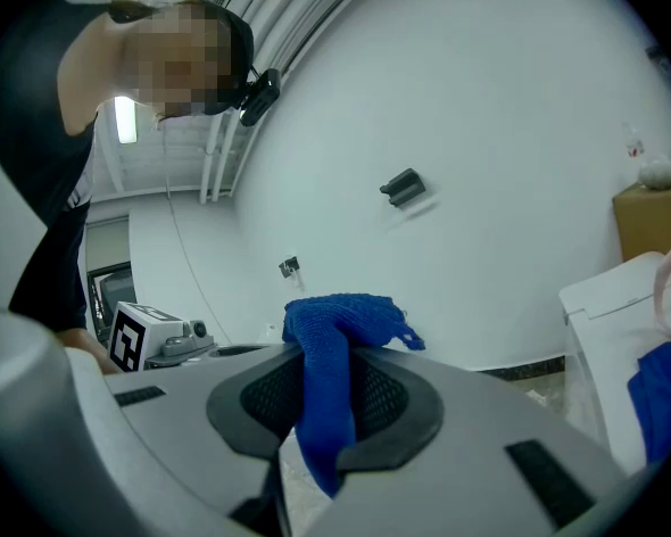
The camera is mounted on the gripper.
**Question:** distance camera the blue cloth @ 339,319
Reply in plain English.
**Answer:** It's about 8.7 cm away.

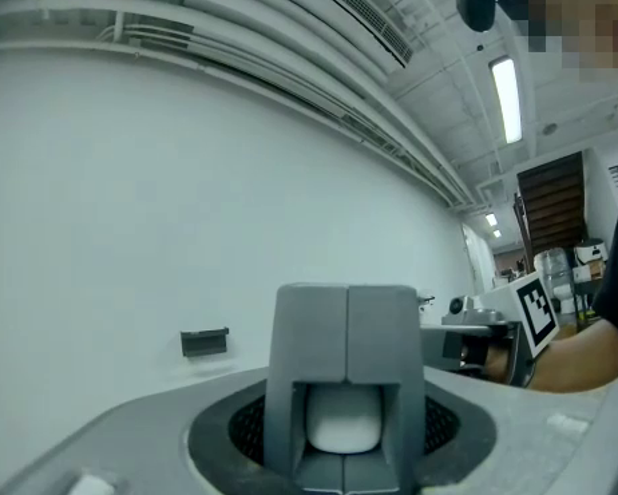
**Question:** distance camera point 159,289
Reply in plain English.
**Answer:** It's about 68.6 cm away.

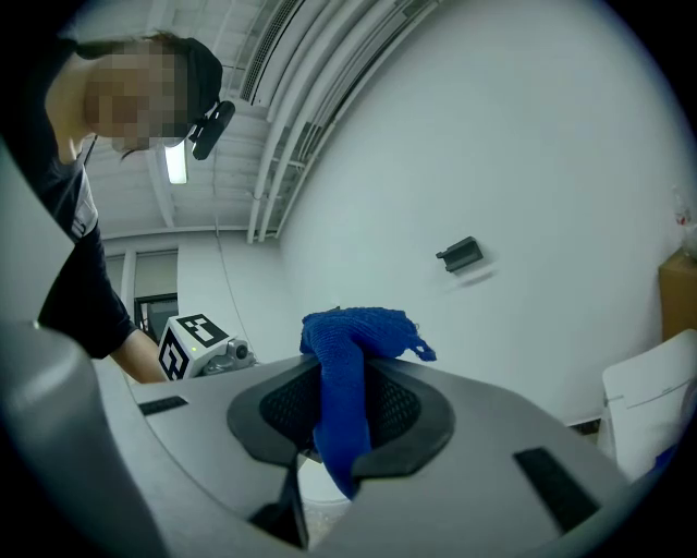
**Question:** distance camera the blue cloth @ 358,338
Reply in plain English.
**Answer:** It's about 8.8 cm away.

